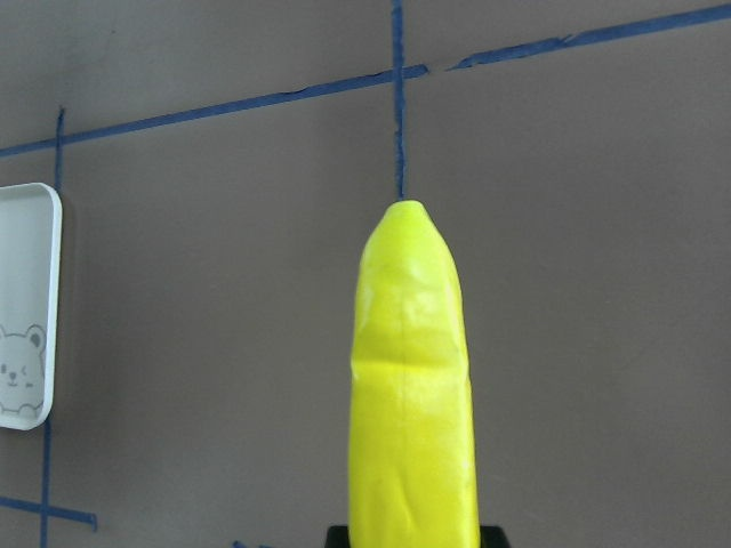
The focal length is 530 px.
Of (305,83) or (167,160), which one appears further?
(167,160)

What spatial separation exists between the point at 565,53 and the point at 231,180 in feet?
0.989

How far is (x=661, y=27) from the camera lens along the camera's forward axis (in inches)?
14.27

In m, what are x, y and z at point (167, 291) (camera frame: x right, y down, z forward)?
(-0.193, 0.019, 0.511)

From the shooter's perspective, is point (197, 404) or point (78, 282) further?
point (78, 282)

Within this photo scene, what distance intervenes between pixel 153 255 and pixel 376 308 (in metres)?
0.447

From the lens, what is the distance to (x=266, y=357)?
1.519 feet

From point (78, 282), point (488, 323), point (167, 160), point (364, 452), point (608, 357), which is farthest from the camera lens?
point (78, 282)

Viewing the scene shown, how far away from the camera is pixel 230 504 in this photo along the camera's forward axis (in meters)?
0.466

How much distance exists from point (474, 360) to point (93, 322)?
0.394m

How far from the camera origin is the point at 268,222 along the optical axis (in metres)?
0.473

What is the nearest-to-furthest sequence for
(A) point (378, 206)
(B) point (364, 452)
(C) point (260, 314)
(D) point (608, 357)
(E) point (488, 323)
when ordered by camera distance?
(B) point (364, 452), (D) point (608, 357), (E) point (488, 323), (A) point (378, 206), (C) point (260, 314)

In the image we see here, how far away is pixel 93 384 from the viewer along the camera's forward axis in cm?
53.9

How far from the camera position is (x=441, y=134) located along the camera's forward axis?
16.43 inches

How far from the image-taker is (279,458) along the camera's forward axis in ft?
1.477

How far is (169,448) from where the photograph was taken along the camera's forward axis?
0.496 metres

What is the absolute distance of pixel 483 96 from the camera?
1.334 feet

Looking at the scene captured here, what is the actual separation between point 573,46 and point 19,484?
0.683 metres

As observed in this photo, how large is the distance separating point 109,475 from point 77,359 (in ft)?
0.406

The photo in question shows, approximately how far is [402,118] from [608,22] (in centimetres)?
16.2

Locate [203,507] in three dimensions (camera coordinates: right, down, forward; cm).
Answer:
(-14.7, 21.2, 47.6)

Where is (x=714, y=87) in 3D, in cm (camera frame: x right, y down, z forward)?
(23.0, -12.2, 34.8)
